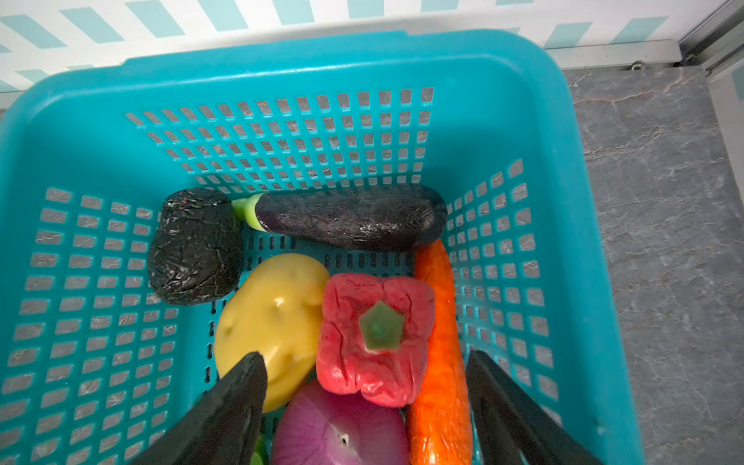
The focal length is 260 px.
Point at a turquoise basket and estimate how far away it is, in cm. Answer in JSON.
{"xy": [448, 112], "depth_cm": 13.6}
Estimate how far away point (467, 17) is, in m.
0.22
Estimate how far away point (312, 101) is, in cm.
13.4
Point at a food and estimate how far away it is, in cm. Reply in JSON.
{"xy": [378, 314], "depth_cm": 12.6}
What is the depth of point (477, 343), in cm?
15.1
